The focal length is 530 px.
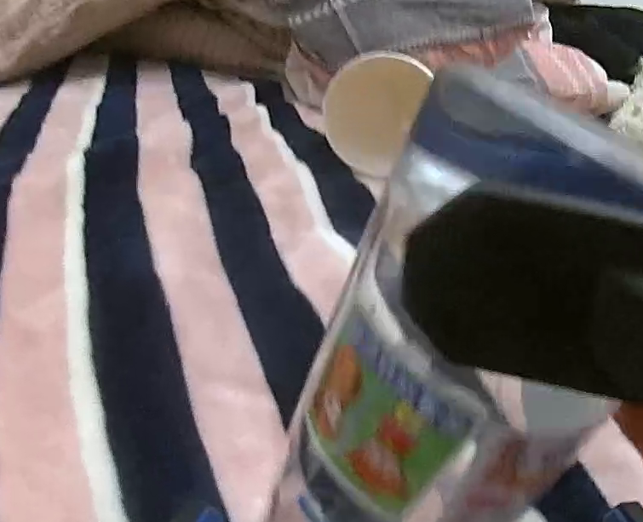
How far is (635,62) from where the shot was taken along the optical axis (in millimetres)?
754

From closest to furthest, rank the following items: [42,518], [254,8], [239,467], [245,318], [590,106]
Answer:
1. [42,518]
2. [239,467]
3. [245,318]
4. [254,8]
5. [590,106]

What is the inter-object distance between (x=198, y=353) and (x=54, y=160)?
179mm

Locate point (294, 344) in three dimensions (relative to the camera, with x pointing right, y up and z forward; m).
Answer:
(-0.011, -0.033, 0.210)

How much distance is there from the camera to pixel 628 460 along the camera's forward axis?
180 mm

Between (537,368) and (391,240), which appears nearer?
(537,368)

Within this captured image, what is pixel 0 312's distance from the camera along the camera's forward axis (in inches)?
7.20

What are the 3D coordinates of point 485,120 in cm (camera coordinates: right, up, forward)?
(2.0, 1.9, 6.4)

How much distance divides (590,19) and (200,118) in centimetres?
79.3

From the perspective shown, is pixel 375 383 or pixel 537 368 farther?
pixel 375 383

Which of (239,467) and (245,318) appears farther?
(245,318)

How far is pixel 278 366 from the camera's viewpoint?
0.199m

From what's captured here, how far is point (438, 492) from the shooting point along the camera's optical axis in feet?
0.260

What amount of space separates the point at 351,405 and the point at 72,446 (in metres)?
0.108

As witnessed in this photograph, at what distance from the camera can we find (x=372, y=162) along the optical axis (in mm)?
340

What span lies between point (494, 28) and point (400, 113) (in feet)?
0.683

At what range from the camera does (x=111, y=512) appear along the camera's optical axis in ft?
0.427

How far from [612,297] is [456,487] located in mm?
52

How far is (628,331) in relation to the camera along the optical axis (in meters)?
0.039

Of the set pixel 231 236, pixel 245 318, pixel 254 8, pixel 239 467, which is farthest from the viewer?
pixel 254 8

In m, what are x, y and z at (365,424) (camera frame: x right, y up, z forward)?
(0.007, -0.026, 0.082)

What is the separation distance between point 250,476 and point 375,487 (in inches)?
3.37

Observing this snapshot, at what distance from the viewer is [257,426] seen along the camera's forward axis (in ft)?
0.577
